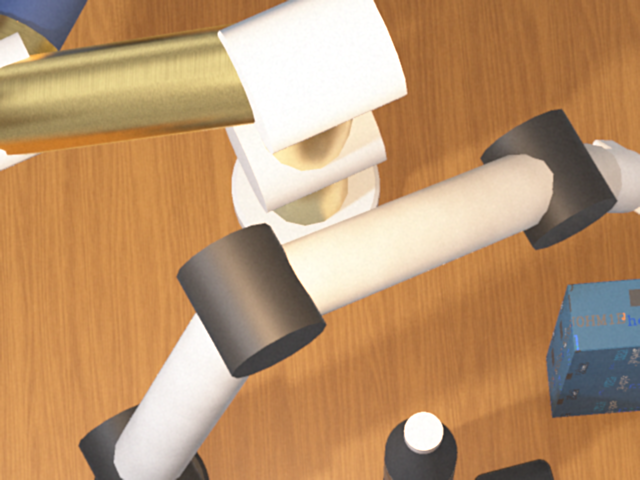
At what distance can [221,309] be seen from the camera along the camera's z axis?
2.043m

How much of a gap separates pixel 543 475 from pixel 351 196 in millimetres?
295

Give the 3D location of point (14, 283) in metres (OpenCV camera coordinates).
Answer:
(-0.270, 0.038, 2.591)

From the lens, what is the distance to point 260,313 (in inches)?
80.10

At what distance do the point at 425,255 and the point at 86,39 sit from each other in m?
0.598

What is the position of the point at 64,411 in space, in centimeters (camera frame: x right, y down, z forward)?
(-22.3, 15.0, 256.2)

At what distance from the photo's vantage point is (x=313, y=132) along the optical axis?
213.8cm

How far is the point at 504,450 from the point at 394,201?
17.39 inches

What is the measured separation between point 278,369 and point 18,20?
1.443 ft

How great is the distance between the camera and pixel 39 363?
2573 mm

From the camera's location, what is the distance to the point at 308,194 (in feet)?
7.930

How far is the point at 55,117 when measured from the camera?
2.229 meters

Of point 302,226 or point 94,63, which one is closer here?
point 94,63

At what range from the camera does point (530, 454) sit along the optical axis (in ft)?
8.358

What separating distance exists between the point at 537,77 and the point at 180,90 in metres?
0.552

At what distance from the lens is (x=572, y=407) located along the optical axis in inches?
98.99

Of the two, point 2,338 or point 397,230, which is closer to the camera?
point 397,230

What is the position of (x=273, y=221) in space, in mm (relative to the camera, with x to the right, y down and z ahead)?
(-41, -16, 2566)

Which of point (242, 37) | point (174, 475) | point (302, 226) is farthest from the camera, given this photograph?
point (302, 226)

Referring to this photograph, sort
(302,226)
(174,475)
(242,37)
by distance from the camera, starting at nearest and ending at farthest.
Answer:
(242,37)
(174,475)
(302,226)

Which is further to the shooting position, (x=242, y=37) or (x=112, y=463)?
(x=112, y=463)

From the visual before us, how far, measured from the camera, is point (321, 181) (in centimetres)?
239.9

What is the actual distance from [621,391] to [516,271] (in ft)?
0.587
